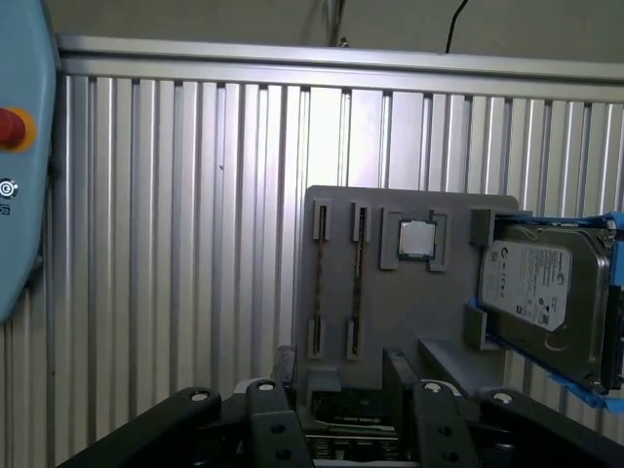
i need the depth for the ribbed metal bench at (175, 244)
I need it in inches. About 14.5 inches.
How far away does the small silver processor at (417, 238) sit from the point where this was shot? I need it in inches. About 14.0 inches.
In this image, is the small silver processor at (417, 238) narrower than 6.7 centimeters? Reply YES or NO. YES.
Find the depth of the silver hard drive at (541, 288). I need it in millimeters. About 278 millimeters.
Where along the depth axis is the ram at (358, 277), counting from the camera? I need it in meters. About 0.364 meters.
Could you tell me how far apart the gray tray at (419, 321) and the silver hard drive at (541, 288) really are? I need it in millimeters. About 122 millimeters.
